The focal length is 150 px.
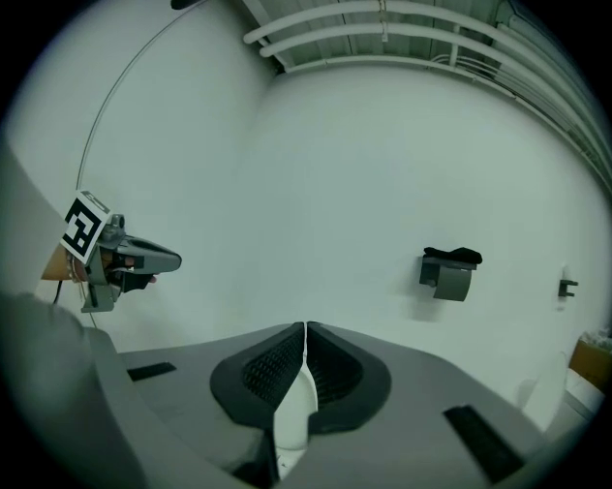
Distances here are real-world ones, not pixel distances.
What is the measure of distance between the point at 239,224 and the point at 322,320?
65.9 centimetres

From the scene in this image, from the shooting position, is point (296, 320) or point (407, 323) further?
point (296, 320)

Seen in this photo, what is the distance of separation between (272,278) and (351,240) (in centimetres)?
39.5

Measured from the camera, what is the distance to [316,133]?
2.349 feet

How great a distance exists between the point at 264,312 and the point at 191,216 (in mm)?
623

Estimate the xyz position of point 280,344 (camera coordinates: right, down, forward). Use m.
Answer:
(-0.016, 0.062, 0.080)

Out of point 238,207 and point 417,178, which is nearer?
point 417,178

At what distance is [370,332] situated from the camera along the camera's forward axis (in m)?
0.501

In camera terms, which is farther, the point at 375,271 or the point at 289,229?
the point at 289,229

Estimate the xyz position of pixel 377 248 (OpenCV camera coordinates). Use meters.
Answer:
(0.282, 0.014, 0.546)

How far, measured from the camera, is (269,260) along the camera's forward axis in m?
0.689

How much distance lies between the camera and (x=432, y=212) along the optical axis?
48.9cm

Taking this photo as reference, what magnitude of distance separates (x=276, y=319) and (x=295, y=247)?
1.153 ft

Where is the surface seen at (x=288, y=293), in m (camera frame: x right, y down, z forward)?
(-0.081, 0.223, 0.636)

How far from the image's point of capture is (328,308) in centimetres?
57.1

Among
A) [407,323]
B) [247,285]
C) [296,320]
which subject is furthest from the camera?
[247,285]

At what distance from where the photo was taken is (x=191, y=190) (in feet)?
2.038

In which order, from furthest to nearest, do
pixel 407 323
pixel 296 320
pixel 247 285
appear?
pixel 247 285 → pixel 296 320 → pixel 407 323

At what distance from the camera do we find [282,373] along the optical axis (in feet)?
0.254

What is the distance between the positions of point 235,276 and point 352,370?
31.82 inches

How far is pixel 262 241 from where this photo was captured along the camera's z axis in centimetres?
71.7

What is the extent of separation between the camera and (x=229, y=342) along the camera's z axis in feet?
0.228

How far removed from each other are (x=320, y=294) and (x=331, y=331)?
20.61 inches
